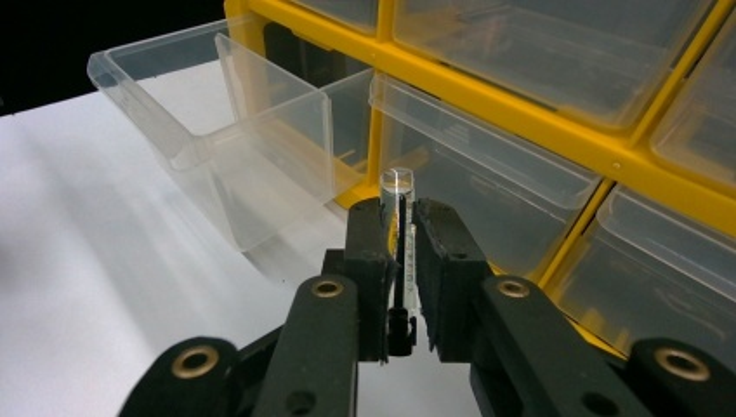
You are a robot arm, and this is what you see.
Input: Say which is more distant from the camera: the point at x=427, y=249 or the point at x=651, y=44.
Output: the point at x=651, y=44
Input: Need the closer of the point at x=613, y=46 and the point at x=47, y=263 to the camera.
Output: the point at x=613, y=46
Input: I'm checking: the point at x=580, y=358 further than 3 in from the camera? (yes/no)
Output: no
